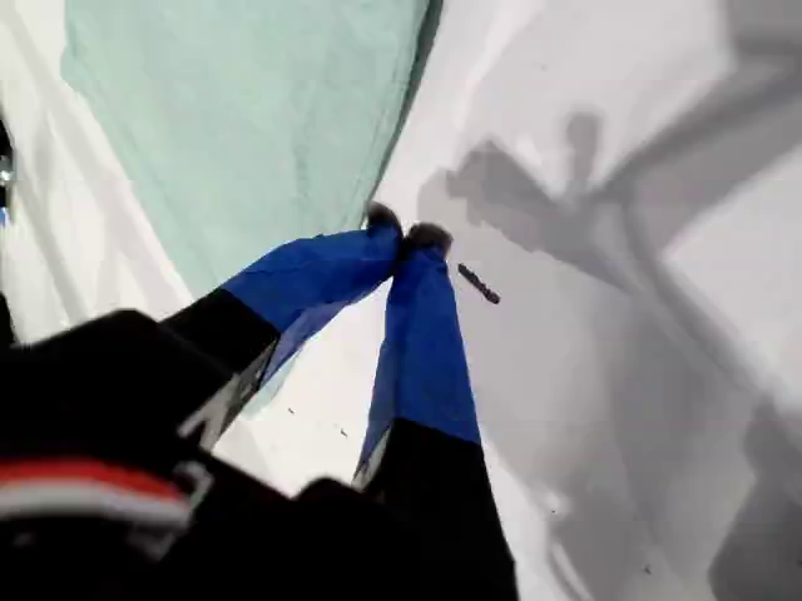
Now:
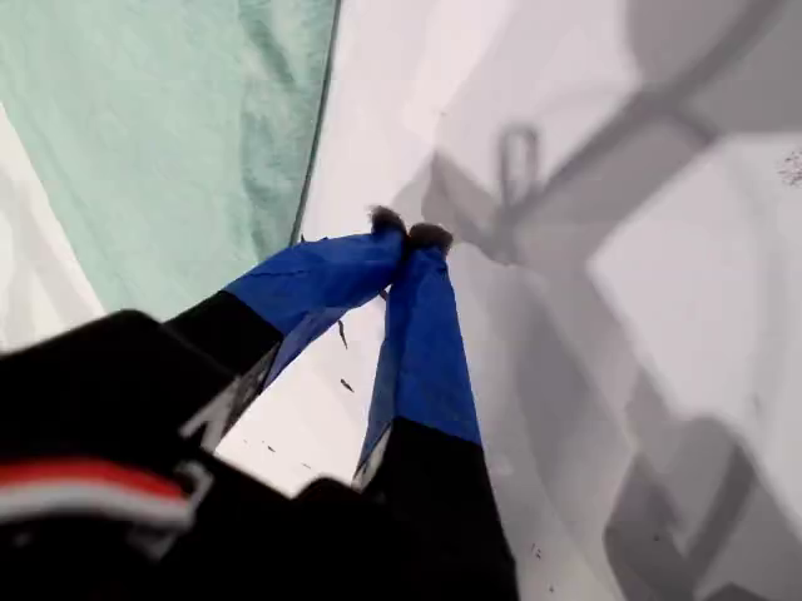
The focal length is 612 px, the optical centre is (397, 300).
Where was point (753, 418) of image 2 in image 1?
out of view
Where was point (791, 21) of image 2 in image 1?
out of view
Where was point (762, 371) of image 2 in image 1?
out of view
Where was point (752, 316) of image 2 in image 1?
out of view
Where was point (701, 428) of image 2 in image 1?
out of view
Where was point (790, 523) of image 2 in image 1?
out of view
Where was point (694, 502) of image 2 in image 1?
out of view
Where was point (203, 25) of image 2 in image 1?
out of view
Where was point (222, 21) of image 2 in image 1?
out of view
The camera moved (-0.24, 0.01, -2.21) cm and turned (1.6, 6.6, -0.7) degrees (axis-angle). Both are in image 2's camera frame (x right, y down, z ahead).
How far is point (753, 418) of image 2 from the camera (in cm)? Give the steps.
Match in image 1: out of view, so can't triangulate
Estimated depth: about 14.1 cm
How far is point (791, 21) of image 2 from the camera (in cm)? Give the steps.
Match in image 1: out of view, so can't triangulate
Estimated depth: about 11.8 cm
